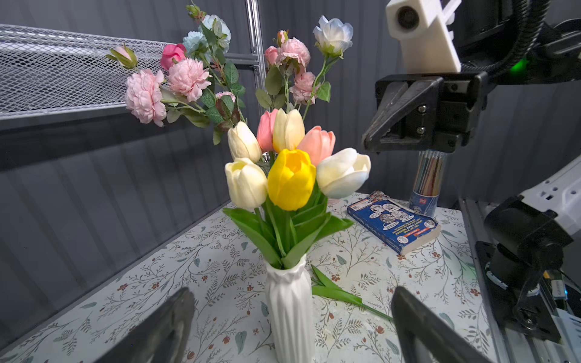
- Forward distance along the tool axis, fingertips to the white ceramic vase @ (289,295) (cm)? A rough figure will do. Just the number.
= 9
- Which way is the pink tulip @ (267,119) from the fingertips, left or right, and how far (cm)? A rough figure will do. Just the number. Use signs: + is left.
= 3
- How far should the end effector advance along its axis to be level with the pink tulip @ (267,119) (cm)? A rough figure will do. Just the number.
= 17
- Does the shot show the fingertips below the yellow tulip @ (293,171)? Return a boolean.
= True
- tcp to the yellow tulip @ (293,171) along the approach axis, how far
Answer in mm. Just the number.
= 61
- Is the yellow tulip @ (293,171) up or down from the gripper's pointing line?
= up
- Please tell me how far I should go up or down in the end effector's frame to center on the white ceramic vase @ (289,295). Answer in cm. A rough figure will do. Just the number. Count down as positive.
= 13
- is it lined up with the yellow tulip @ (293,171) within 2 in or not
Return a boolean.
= True
